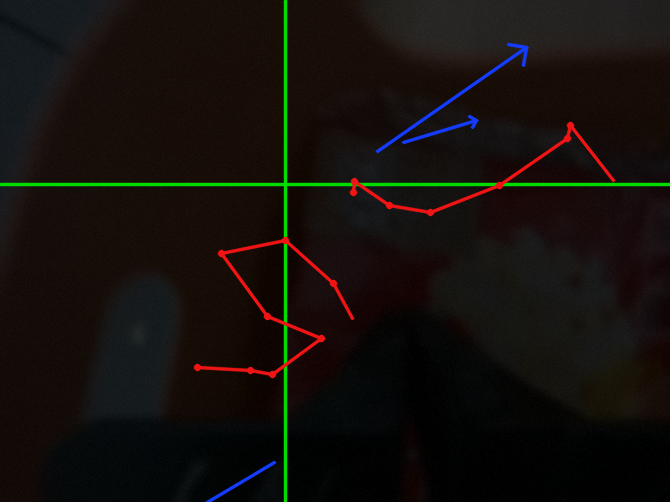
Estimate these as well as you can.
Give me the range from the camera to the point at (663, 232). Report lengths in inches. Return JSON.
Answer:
{"value_in": 4.4}
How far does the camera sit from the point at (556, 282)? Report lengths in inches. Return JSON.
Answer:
{"value_in": 4.5}
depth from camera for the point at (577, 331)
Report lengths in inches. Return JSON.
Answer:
{"value_in": 4.4}
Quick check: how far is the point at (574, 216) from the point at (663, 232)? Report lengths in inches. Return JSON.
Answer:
{"value_in": 0.9}
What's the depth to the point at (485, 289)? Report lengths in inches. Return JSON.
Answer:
{"value_in": 4.6}
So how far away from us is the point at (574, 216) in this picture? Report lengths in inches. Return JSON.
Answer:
{"value_in": 4.6}
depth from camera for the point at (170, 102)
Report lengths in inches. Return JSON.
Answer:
{"value_in": 4.0}
